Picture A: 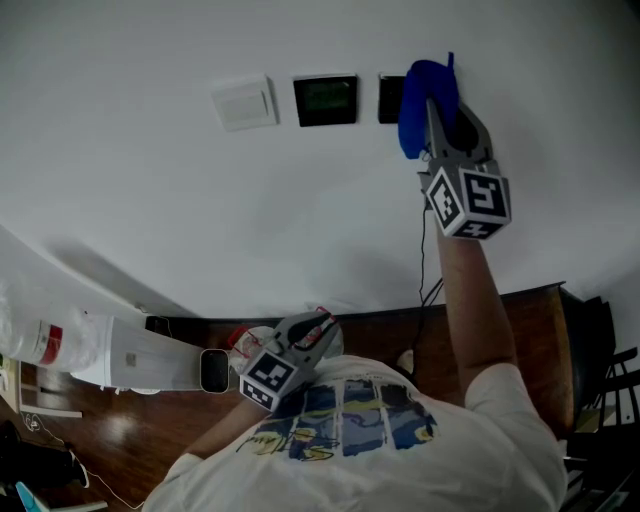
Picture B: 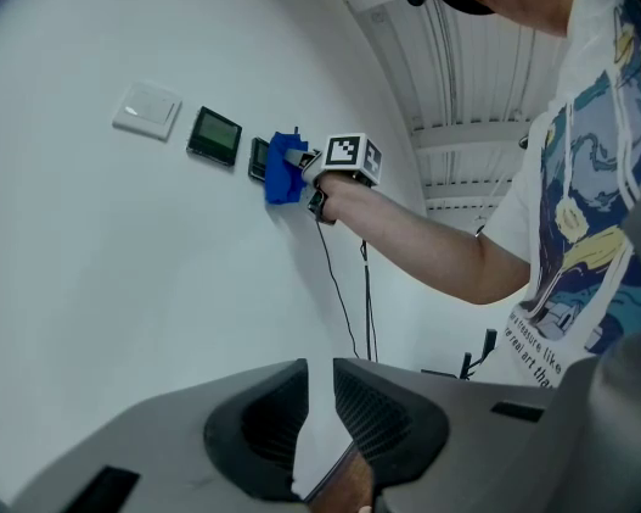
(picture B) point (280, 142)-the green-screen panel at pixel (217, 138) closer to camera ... green-screen panel at pixel (217, 138)
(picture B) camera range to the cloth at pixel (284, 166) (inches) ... 13.9
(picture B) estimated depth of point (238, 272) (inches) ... 11.6
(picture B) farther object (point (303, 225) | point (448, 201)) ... point (448, 201)
